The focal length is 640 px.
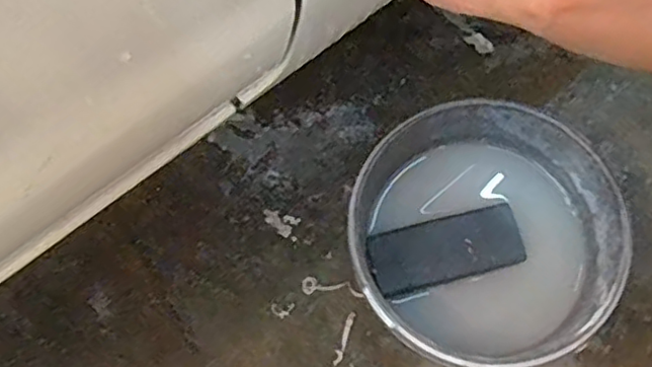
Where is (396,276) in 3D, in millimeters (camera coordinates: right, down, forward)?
(65, 86, 599)

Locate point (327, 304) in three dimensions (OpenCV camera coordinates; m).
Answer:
(0.002, 0.142, 0.764)

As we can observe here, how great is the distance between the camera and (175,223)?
0.805 meters

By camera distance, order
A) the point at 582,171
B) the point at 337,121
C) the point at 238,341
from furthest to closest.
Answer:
1. the point at 337,121
2. the point at 238,341
3. the point at 582,171

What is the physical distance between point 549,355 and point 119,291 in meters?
0.518

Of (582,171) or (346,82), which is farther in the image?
(346,82)

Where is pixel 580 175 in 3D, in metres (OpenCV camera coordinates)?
(0.230, -0.007, 0.574)

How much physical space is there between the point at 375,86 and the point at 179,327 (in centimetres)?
38.6

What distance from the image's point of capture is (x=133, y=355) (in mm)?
780

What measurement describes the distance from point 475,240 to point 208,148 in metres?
0.383

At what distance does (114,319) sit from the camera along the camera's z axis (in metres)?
0.793

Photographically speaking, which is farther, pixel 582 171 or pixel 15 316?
pixel 15 316

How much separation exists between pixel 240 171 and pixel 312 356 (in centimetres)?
24.5

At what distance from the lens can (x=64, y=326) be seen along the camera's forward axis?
0.794 metres

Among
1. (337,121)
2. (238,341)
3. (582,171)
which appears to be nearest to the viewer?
(582,171)

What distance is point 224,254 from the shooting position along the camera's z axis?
2.598 feet

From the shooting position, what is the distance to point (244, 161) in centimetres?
82.8

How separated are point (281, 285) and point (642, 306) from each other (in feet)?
1.367

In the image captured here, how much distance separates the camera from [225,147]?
0.833 meters

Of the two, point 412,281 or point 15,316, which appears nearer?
point 412,281

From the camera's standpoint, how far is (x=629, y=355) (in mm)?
712

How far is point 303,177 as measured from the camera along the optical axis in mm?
823

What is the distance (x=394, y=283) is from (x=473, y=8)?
0.372m
